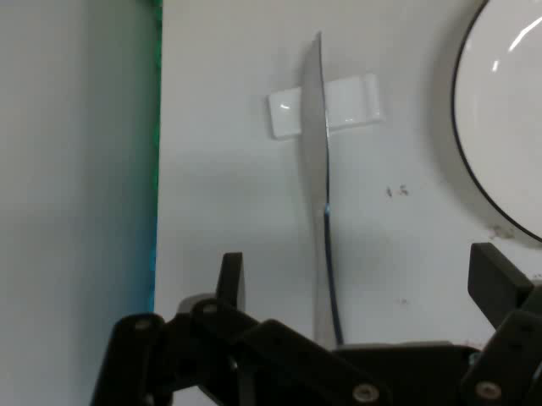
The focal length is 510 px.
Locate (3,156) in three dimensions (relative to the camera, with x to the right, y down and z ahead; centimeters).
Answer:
(-16.5, -2.9, 31.9)

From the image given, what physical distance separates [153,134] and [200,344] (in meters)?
0.299

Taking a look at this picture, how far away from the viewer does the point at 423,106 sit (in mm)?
334

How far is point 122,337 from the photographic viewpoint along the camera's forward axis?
0.396ft

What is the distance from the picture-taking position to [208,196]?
0.379 metres

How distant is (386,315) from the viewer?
1.132ft

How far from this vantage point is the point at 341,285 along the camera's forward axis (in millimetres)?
353

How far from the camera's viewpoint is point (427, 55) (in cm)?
33.5

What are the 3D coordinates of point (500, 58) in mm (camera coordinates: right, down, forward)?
(137, -86, 310)

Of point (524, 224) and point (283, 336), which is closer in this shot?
point (283, 336)

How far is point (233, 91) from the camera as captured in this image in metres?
0.372

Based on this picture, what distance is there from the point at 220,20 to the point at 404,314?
24.5 cm

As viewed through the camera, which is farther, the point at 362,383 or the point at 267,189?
the point at 267,189

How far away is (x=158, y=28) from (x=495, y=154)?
0.865 feet

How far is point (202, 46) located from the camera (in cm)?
38.0

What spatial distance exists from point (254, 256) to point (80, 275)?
0.132 metres

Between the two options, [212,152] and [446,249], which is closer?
[446,249]

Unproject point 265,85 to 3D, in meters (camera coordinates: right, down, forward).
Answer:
(-0.004, -0.084, 0.365)

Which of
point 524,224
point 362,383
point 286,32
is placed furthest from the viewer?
point 286,32

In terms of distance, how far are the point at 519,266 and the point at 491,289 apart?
0.180 m

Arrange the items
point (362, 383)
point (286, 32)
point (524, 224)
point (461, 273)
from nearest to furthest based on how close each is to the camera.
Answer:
1. point (362, 383)
2. point (524, 224)
3. point (461, 273)
4. point (286, 32)

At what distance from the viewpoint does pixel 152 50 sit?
1.303 feet

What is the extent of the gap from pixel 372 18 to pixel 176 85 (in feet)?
0.488
